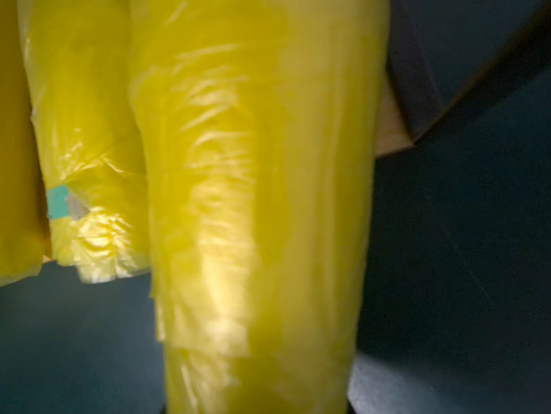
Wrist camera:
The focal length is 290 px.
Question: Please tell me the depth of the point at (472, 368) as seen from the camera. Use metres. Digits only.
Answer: 0.116

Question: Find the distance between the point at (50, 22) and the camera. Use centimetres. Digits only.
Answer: 9.1

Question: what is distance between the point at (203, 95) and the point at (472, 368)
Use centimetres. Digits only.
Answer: 12.8

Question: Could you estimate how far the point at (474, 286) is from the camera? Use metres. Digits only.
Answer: 0.115

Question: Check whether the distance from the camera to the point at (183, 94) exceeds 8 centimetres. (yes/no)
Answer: no

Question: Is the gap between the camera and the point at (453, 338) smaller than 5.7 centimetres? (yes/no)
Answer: no

